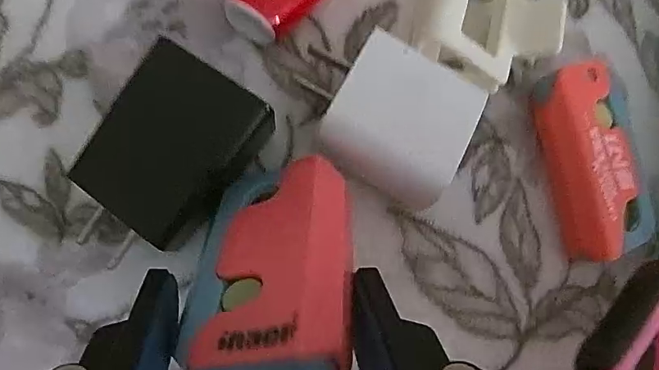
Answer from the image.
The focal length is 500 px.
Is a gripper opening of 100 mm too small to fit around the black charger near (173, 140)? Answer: No.
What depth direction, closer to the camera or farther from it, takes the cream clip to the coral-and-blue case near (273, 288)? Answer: Closer.
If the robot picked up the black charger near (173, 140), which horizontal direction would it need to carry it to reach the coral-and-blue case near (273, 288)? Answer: Right.
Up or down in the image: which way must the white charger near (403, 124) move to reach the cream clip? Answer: Up.
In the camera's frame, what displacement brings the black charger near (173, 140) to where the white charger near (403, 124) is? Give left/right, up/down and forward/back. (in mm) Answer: Right by 66 mm, up by 5 mm and forward by 2 mm.
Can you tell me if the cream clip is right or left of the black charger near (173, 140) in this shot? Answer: Right.
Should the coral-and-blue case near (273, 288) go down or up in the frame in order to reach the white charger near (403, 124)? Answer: Up.
